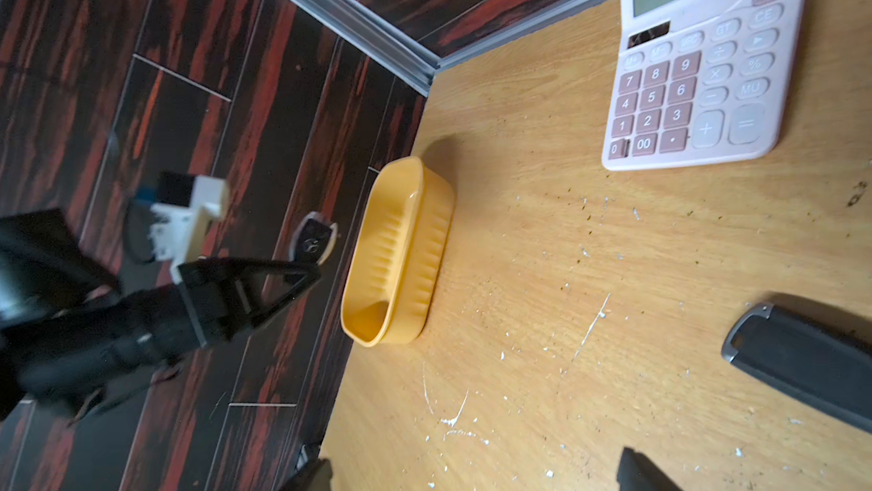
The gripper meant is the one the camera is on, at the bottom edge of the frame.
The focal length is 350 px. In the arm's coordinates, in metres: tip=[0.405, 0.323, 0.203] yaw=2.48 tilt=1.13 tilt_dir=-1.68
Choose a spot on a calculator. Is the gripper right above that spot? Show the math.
Calculator: pixel (709, 19)
Where the gripper would land: (706, 458)
Offset right in the image ≈ 0.074 m
Offset up in the image ≈ 0.265 m
Image right, in the arm's axes = (cos(yaw), sin(yaw)) = (cos(2.48), sin(2.48)) = (-0.789, 0.614)
Image up, in the arm's axes = (-sin(yaw), cos(yaw)) = (-0.614, -0.789)
Move = offset right · image right + offset up · image up = 0.074 · (-0.789, 0.614) + 0.265 · (-0.614, -0.789) = (-0.221, -0.164) m
Target = tip + move = (0.405, 0.323) + (-0.221, -0.164) = (0.184, 0.159) m
Distance to move = √((-0.221)² + (-0.164)²) = 0.275 m
Lined up (within 0.02 m)? 0.275 ≥ 0.02, so no
